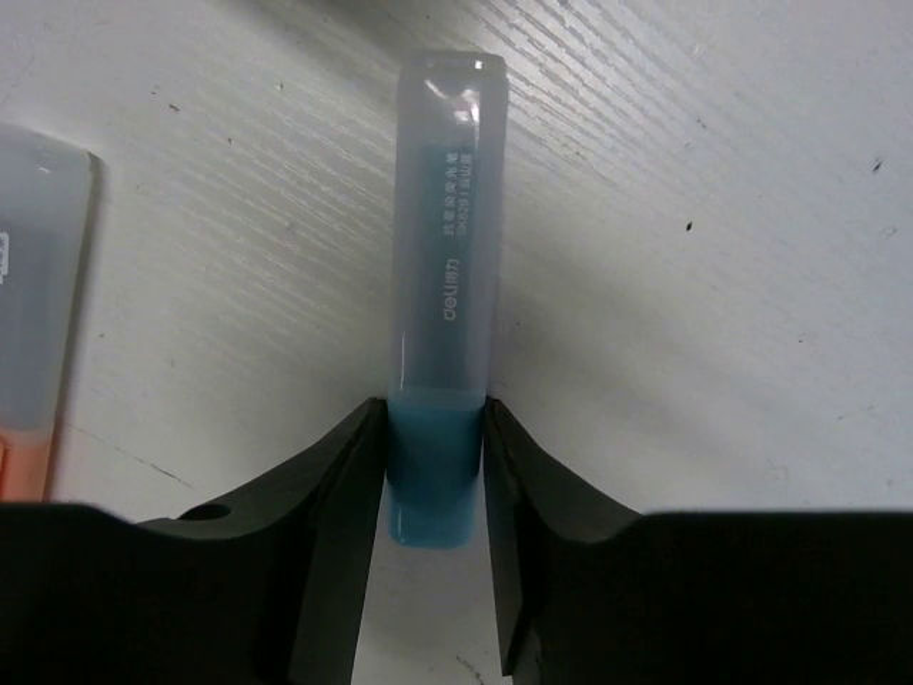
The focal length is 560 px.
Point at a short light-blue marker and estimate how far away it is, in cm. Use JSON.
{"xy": [445, 357], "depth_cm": 13.2}
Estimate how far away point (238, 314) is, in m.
0.142
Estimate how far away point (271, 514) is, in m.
0.075
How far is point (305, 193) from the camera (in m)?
0.132
